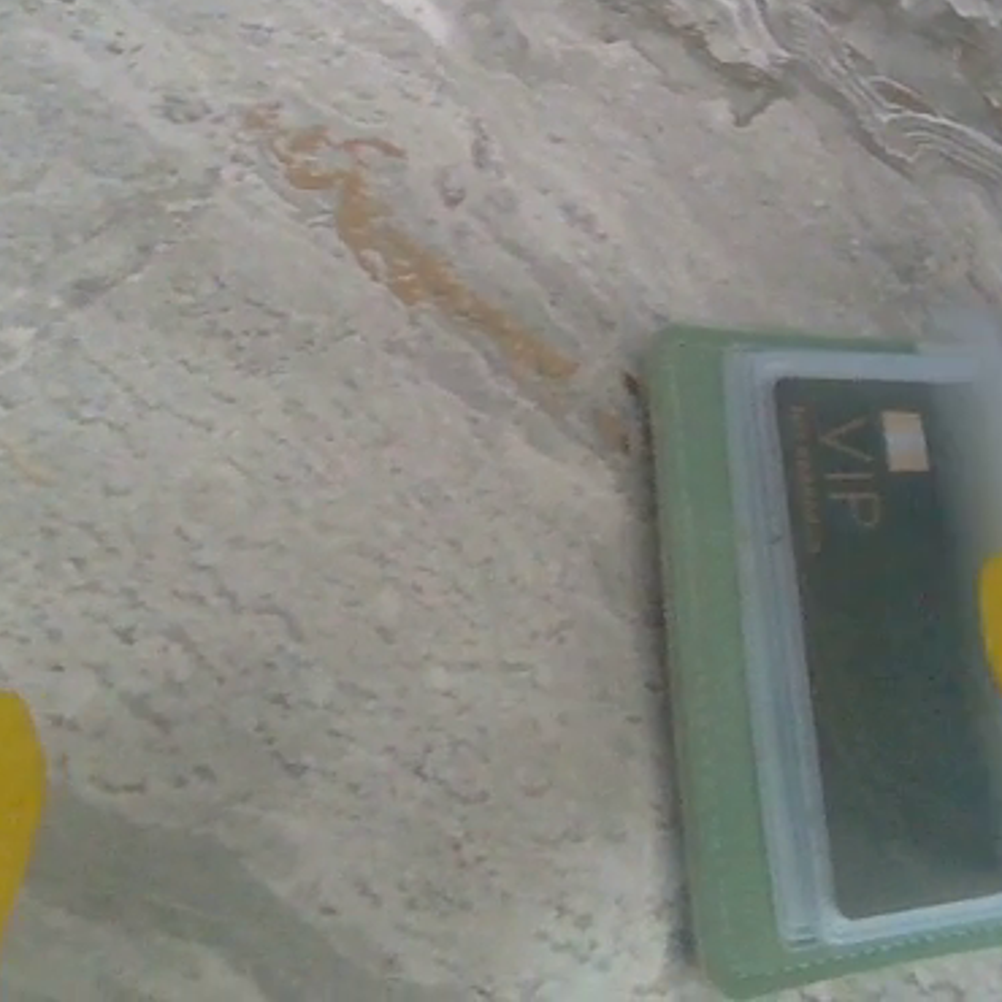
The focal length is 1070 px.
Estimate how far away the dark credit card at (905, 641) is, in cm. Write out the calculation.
Real span ~ 8.5 cm
Edges: (875, 383), (937, 902)
Span in pixels = sqrt((937 - 875)**2 + (902 - 383)**2) = 523 px
Depth = focal length * real span / span in pixels = 1070 * 8.5 / 523 = 17.4 cm
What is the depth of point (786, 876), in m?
0.161
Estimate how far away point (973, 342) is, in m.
0.214
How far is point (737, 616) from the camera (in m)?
0.172
